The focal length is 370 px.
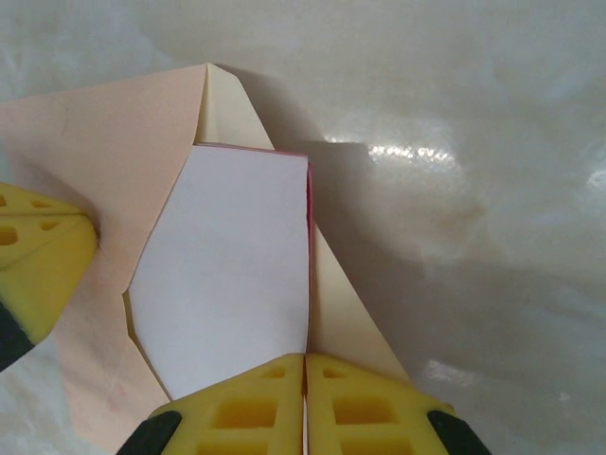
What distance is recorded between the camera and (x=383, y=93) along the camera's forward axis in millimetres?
86

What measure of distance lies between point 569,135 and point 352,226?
0.165ft

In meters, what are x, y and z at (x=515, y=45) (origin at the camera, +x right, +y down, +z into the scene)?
(0.042, -0.037, 0.074)

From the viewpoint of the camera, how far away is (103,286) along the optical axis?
14.0cm

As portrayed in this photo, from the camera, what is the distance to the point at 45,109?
133 millimetres

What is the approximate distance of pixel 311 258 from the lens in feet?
0.293

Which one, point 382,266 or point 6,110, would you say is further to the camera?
point 6,110

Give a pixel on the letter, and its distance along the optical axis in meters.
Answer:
(227, 265), 0.104 meters

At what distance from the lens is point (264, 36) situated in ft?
0.311

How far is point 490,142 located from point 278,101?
0.171 ft

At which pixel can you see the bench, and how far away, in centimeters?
(454, 114), 8.1 centimeters

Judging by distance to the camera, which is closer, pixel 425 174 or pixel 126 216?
pixel 425 174

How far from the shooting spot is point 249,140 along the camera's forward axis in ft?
0.318

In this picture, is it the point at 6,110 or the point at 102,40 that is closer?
the point at 102,40

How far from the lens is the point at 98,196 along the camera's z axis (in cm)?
12.9

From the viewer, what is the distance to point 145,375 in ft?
0.465

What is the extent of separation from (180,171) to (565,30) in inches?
3.74

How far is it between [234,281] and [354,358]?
3.9cm

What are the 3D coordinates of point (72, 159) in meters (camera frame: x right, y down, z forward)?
(-0.083, -0.026, 0.132)
